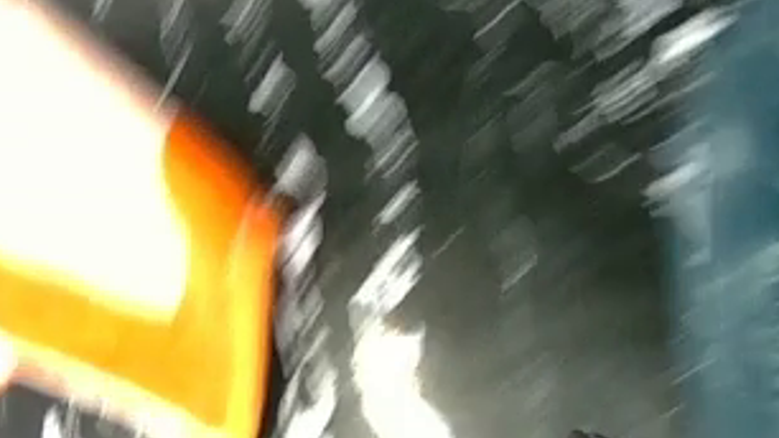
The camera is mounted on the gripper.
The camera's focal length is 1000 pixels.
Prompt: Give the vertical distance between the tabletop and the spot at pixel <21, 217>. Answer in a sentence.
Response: Relative to the tabletop, the height of the spot at pixel <21, 217> is 1.5 centimetres.

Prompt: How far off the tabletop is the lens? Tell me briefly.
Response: The lens's height over the tabletop is 35.7 centimetres.

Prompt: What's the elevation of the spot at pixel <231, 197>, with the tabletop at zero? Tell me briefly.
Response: The spot at pixel <231, 197> is 1.7 centimetres above the tabletop.

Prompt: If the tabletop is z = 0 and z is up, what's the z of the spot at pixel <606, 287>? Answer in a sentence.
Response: Relative to the tabletop, the height of the spot at pixel <606, 287> is 0.0 centimetres.

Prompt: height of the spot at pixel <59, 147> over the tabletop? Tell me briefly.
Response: The spot at pixel <59, 147> is 1.7 centimetres above the tabletop.

